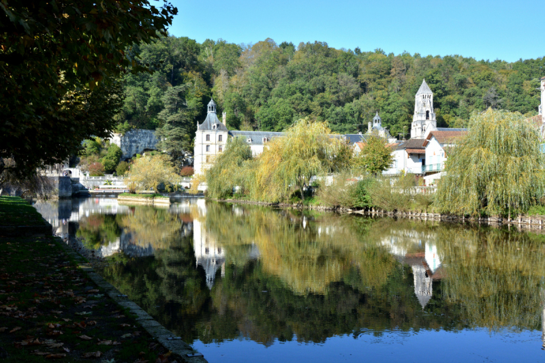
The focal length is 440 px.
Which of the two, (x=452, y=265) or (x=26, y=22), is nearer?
(x=26, y=22)

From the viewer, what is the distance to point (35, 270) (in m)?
9.32

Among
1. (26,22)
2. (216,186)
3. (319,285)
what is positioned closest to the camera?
(26,22)

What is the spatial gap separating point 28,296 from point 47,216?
25.2m

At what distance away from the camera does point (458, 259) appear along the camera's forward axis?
14234 millimetres

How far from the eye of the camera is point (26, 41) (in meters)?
4.75

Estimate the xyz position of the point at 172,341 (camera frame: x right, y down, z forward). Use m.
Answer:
(-1.26, 2.02, 5.54)

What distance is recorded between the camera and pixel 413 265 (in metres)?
13.4

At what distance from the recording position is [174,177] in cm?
6062

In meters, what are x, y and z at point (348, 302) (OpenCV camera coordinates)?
(1.60, 2.54, 9.24)

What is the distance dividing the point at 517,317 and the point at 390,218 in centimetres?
2184

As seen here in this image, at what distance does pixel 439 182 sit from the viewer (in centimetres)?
2780

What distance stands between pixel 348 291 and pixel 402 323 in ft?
7.12

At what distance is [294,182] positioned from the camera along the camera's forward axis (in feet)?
127

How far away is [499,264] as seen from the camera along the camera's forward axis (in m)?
13.5

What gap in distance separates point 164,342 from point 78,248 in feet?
38.6

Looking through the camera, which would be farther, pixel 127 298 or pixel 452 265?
pixel 452 265

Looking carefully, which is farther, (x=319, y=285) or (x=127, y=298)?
(x=319, y=285)

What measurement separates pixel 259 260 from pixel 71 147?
6.65 meters

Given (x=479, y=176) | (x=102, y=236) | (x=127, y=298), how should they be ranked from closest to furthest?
(x=127, y=298), (x=102, y=236), (x=479, y=176)

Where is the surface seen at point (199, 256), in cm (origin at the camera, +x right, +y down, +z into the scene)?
(-245, 251, 1470)

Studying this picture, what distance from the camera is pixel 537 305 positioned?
912cm

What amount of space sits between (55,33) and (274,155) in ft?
114
